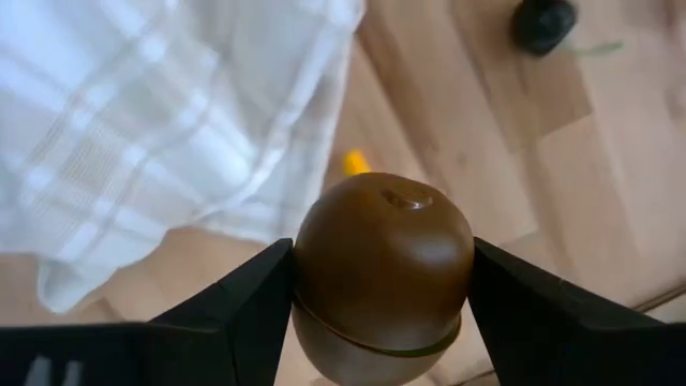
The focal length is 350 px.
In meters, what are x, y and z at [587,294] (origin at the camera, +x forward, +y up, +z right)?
(0.069, -0.020, 0.047)

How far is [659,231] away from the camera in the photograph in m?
0.186

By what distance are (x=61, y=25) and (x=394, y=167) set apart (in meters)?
0.145

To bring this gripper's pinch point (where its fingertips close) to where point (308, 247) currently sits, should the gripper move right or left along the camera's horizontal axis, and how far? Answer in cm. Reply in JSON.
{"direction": "left", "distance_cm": 2.1}

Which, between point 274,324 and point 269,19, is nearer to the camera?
point 274,324

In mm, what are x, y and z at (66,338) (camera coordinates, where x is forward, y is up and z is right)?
(35, -15, -29)

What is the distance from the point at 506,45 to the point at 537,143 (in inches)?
2.00

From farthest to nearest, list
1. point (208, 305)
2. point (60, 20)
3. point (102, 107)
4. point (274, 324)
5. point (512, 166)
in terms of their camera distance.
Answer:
point (512, 166)
point (102, 107)
point (60, 20)
point (274, 324)
point (208, 305)

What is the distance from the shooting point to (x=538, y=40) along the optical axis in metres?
0.148

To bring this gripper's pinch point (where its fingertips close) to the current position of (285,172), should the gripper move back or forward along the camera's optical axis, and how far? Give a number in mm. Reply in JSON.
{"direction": "forward", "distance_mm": 72}

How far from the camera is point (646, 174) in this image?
177 mm

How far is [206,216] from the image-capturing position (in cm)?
18.9

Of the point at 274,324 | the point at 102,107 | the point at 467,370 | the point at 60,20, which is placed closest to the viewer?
the point at 274,324

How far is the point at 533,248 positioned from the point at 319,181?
0.410 feet

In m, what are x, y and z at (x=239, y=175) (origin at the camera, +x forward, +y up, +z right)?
(0.169, 0.009, -0.054)

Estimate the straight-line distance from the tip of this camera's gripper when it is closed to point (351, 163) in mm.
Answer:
80

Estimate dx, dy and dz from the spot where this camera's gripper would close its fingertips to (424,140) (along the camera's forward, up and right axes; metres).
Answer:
(0.070, 0.045, 0.028)

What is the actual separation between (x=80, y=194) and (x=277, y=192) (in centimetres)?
8.5

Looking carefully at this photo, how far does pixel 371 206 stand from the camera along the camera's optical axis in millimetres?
87

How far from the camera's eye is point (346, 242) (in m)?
0.085

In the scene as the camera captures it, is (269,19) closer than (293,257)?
No

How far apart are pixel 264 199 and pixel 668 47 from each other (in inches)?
8.11

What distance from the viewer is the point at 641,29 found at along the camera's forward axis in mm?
155

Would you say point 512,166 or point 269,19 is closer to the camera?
point 269,19

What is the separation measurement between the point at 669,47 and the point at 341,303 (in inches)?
7.42

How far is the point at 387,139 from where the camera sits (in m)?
0.180

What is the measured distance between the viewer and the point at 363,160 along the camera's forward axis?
7.26 inches
